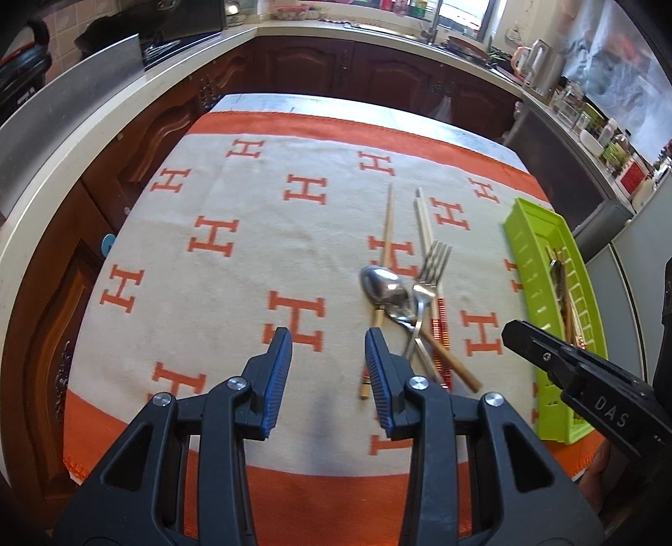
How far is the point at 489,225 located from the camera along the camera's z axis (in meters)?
0.291

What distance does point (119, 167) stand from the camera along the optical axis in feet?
0.889

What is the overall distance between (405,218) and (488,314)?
136mm

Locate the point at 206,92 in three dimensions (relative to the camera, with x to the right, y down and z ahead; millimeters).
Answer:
(-296, -411, 466)

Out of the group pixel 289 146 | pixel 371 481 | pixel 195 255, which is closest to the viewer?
pixel 371 481

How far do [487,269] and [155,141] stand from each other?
551 millimetres

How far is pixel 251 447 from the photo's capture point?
14.2cm

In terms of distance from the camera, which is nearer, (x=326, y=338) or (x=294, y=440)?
(x=294, y=440)

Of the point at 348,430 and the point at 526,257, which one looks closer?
the point at 348,430

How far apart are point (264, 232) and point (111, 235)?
27.0 centimetres

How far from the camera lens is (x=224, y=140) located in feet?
1.040

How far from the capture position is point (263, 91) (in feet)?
2.673

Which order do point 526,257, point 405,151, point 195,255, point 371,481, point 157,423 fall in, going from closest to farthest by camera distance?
point 157,423 < point 371,481 < point 195,255 < point 526,257 < point 405,151

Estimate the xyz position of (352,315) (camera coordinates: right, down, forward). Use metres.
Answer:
(0.019, 0.042, 0.207)

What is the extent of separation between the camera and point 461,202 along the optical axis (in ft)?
0.999

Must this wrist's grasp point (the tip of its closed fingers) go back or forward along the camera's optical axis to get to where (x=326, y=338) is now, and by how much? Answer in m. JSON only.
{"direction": "forward", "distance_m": 0.064}

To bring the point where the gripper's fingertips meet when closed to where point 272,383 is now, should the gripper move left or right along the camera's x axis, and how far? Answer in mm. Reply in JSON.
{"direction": "left", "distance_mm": 20}

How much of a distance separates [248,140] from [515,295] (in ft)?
1.303

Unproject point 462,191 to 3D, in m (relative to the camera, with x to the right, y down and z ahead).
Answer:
(0.186, -0.101, 0.318)

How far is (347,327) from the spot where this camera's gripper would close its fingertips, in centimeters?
7.4

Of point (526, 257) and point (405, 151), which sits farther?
point (405, 151)

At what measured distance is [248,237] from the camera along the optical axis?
23.5 centimetres

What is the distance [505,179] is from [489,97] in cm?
73.1

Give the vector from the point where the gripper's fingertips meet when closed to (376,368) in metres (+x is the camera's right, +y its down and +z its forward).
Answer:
(0.018, 0.005, -0.038)

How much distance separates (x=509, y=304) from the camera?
9.08 inches

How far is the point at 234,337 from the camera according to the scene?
184 millimetres

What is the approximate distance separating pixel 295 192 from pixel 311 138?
11.6 centimetres
